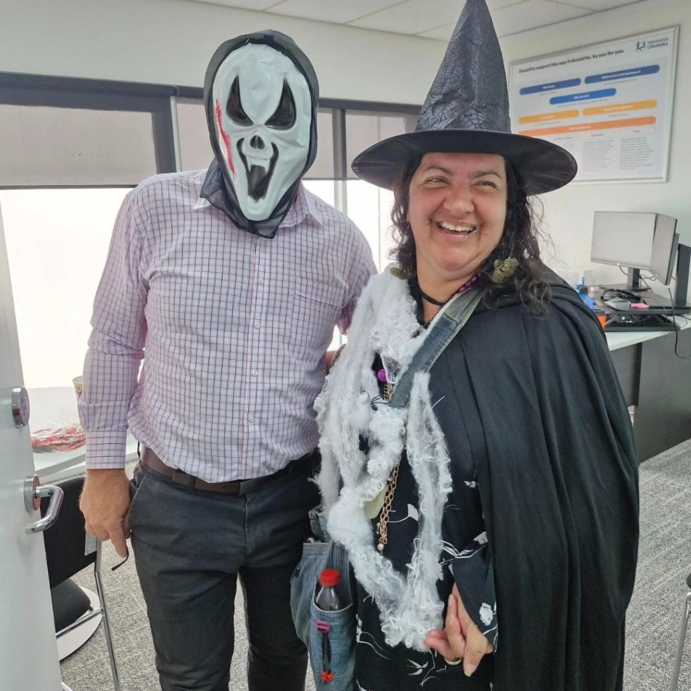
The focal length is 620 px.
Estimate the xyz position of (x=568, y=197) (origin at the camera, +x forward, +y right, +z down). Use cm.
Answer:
(431, 154, -102)

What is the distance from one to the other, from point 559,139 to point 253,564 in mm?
3959

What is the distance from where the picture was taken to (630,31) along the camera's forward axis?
3.77 meters

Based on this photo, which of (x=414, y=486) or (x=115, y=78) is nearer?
(x=414, y=486)

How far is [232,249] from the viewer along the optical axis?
1170mm

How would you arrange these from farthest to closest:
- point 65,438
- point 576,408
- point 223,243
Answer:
point 65,438, point 223,243, point 576,408

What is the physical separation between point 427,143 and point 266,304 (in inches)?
16.2

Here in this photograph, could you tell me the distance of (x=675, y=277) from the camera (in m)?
3.62

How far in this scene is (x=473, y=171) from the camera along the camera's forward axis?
40.1 inches

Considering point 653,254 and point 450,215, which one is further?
point 653,254

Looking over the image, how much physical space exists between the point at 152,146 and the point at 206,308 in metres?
2.69

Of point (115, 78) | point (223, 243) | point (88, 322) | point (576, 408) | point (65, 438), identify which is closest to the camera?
point (576, 408)

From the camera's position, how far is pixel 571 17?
3.96m

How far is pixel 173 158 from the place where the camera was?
3.54 metres

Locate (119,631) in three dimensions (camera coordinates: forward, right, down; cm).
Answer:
(208, -75, 95)

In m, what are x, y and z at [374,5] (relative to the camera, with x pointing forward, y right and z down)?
(3.53, 0.17, -1.92)

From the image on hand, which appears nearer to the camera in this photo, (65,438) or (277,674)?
(277,674)

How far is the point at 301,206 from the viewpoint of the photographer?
1250 mm

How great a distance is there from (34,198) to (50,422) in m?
2.04

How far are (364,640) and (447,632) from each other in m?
0.16

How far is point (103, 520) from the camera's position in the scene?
1230mm

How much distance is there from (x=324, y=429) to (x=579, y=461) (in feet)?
1.47

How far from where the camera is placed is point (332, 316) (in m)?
1.28
